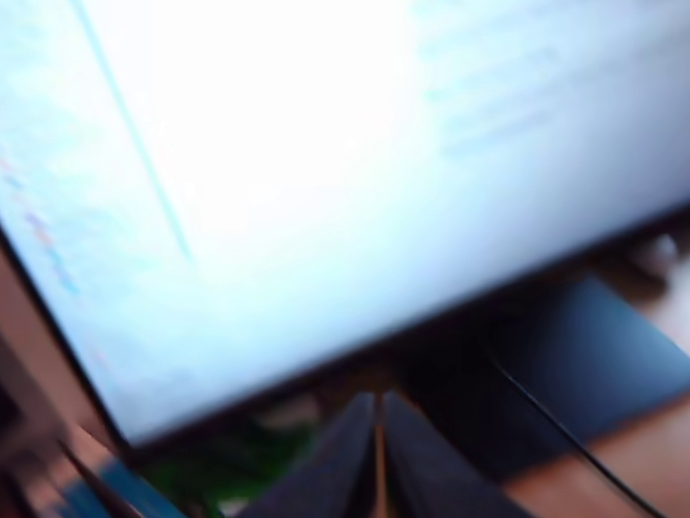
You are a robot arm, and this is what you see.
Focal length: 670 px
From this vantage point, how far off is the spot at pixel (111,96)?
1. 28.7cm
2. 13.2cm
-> 1. 28.7cm
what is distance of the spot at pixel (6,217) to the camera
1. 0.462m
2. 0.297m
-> 2. 0.297m
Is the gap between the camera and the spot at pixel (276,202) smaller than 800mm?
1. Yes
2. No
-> 1. Yes
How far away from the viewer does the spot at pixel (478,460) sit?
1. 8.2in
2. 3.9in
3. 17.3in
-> 3. 17.3in
